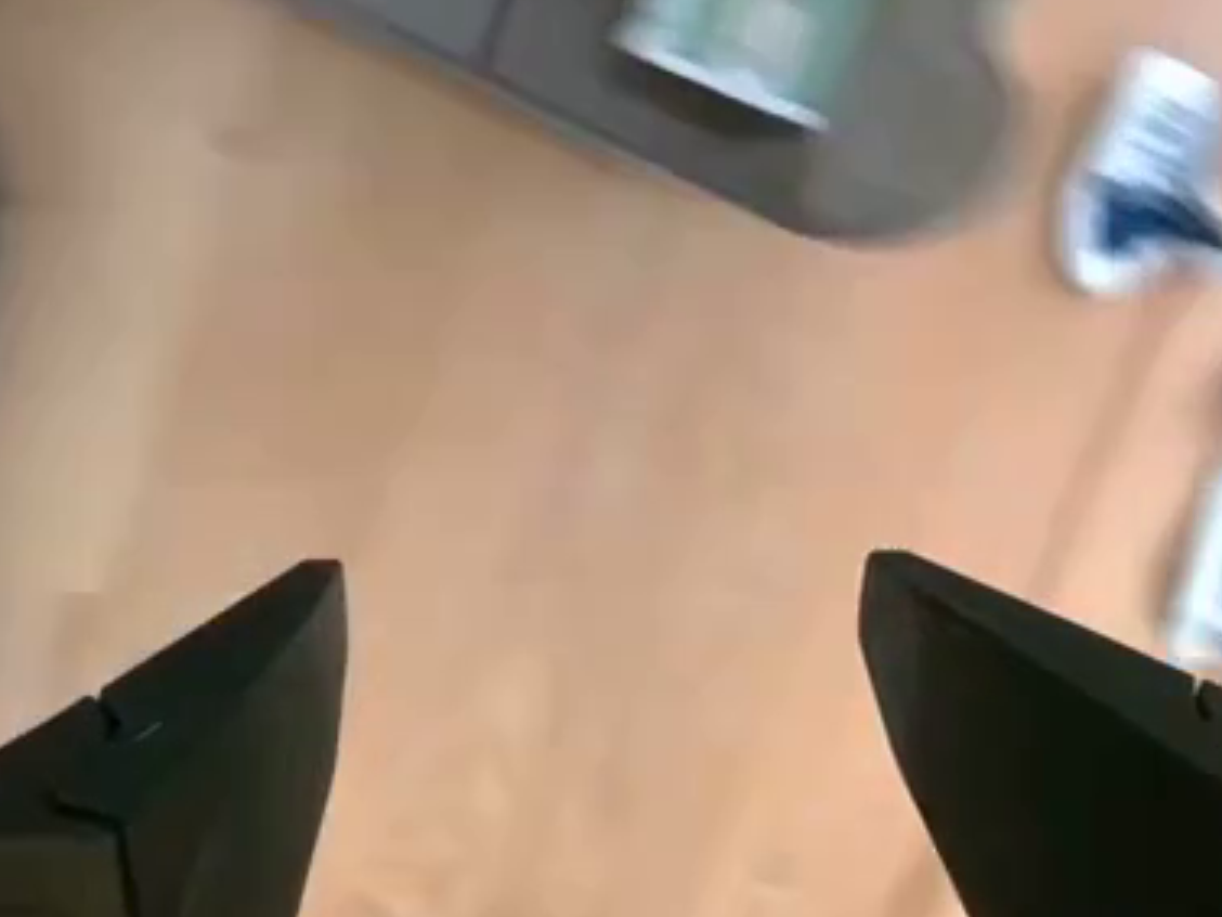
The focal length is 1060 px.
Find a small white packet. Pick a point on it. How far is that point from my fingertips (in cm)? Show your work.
Where the fingertips would meet: at (597, 591), depth ≈ 11.0 cm
Small white packet: at (1145, 216), depth ≈ 21.0 cm
Forward = object depth - fingertip depth = 21.0 - 11.0 = 10.0 cm
Right of the fingertips ≈ 12.0 cm
Down from the fingertips ≈ -5.7 cm
Total distance = √(forward² + right² + down²) = √(10.0² + 12.0² + (-5.7)²) = 16.6 cm
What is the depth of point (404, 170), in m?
0.20
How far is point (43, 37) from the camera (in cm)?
18.4
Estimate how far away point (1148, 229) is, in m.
0.21
